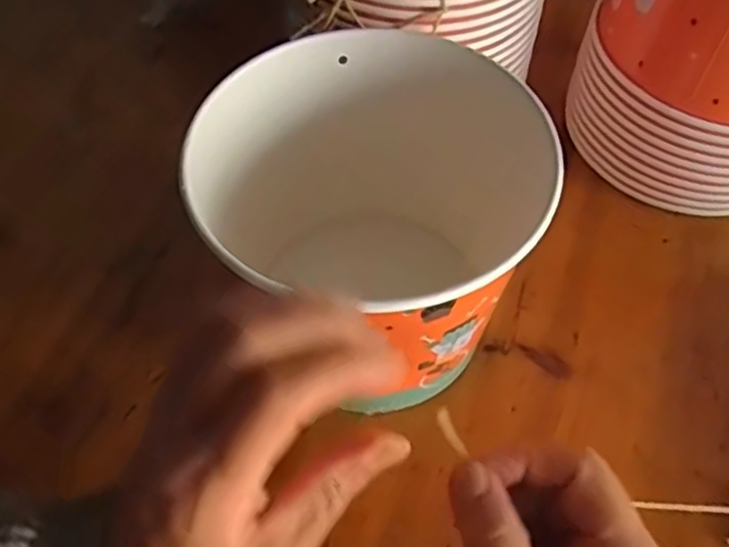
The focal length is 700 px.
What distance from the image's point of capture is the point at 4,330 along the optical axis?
1.310 feet

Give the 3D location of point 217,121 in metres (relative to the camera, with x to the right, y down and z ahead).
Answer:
(-0.068, -0.070, 0.322)

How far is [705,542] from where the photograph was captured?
340 mm

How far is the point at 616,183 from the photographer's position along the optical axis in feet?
1.520

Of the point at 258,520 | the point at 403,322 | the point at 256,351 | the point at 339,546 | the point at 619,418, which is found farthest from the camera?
the point at 619,418

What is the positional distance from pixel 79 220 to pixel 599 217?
1.116 ft

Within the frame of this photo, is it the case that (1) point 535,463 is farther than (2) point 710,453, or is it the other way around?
(2) point 710,453

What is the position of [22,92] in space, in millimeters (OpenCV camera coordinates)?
(-253, -134, 518)

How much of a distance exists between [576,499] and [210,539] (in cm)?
11.8

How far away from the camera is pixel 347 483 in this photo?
22.2 cm

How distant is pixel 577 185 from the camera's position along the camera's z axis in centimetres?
46.4

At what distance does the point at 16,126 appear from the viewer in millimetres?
502

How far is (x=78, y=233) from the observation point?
455 mm

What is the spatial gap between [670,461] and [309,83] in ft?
0.886

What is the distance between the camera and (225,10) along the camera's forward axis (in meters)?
0.561

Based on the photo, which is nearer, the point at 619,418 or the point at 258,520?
the point at 258,520

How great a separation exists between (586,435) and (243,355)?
23.6cm

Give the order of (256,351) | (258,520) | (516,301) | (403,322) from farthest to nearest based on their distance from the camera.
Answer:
(516,301) > (403,322) > (258,520) > (256,351)

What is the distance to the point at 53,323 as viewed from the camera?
1.348 ft

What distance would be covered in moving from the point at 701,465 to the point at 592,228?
0.157 meters

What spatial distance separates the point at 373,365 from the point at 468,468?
64 millimetres

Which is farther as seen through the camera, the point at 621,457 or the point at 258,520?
the point at 621,457

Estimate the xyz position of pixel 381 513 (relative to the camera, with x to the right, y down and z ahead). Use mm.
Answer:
(9, 120, 350)
